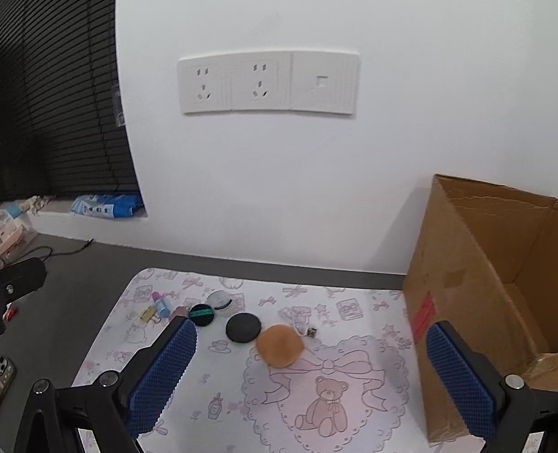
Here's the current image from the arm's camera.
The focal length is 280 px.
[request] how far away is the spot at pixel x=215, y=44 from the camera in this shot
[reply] About 32.9 centimeters
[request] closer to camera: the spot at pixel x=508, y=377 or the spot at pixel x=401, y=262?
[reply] The spot at pixel x=508, y=377
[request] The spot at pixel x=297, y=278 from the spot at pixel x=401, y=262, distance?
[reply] About 19.8 centimeters
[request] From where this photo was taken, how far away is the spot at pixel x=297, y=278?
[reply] About 50.5 centimeters
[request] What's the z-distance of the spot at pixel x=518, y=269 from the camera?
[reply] About 39.9 centimeters
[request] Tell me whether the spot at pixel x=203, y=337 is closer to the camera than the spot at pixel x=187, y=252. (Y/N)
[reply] Y
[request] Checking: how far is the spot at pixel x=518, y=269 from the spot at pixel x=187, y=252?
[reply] About 69.3 centimeters
